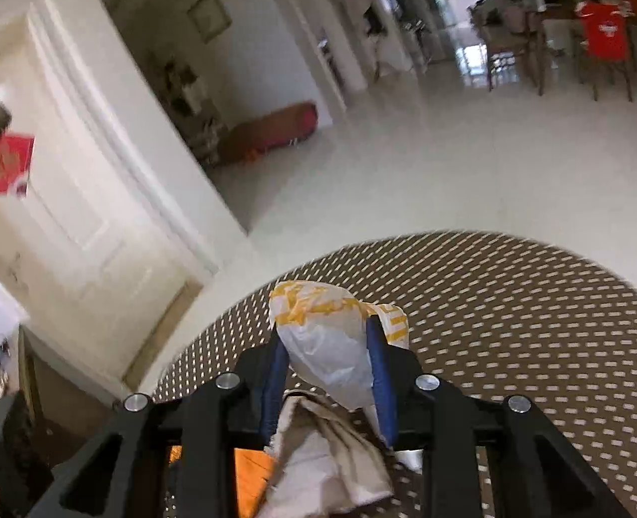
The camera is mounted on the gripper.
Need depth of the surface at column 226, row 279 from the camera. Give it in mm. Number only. 2123
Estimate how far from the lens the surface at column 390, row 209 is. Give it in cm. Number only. 190.8
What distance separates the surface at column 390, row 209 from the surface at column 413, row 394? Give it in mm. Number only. 1912
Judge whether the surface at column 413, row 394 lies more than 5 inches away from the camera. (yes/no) no
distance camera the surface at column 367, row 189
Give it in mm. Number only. 2199
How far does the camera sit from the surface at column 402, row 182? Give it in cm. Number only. 207.0
